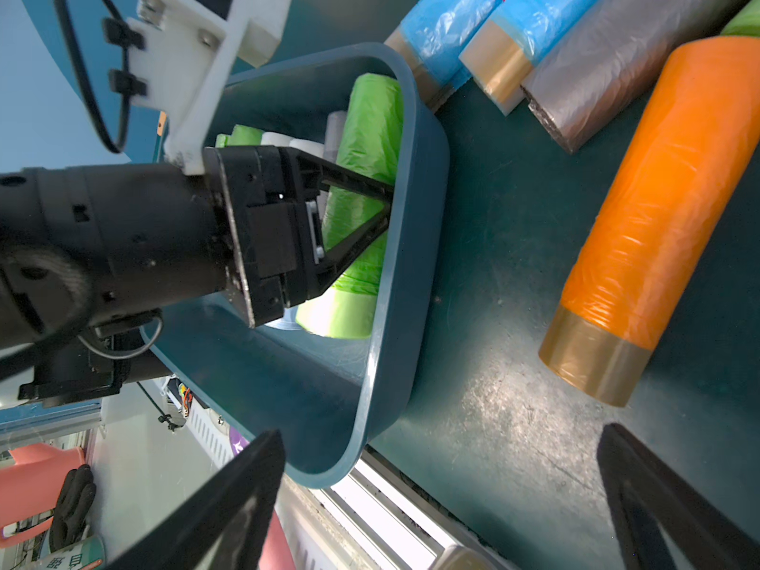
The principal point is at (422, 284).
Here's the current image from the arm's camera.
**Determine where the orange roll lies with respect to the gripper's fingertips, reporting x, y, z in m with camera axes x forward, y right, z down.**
(0.036, 0.095, -0.074)

